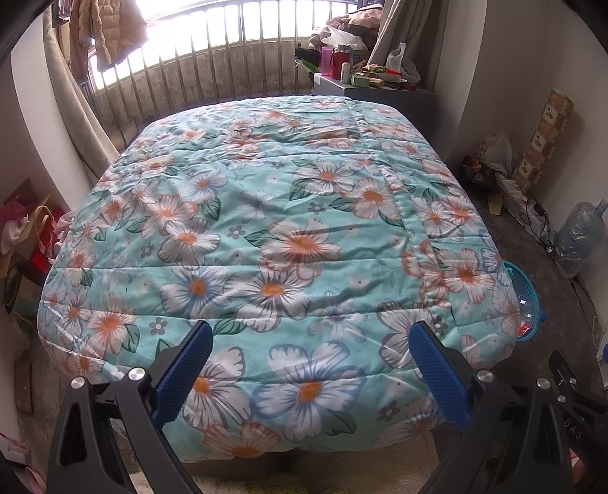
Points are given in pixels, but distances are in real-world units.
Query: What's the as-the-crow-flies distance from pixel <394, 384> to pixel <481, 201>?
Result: It's about 1273 millimeters.
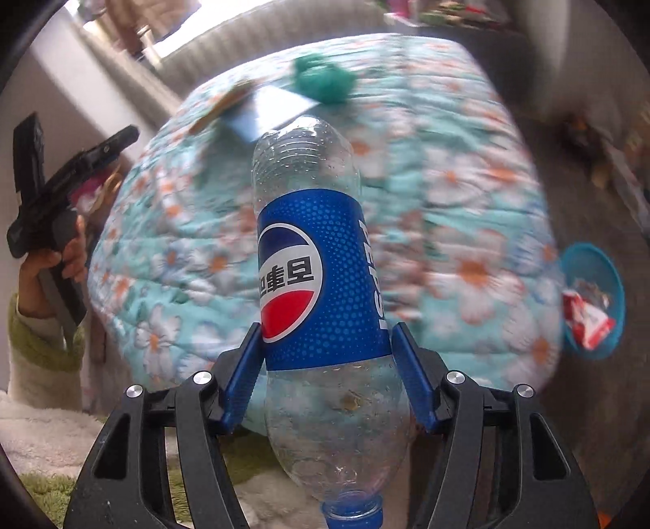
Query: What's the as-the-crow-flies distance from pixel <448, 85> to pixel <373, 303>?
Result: It's about 271 millimeters.
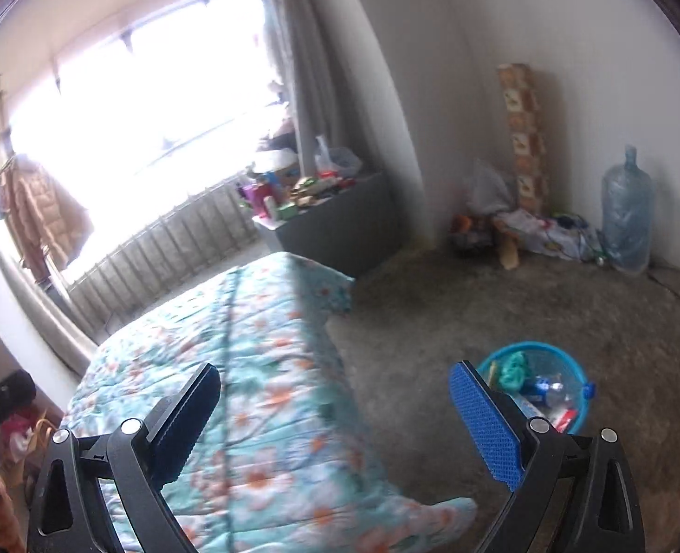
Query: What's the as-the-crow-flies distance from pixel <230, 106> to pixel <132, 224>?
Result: It's about 1291 millimeters.
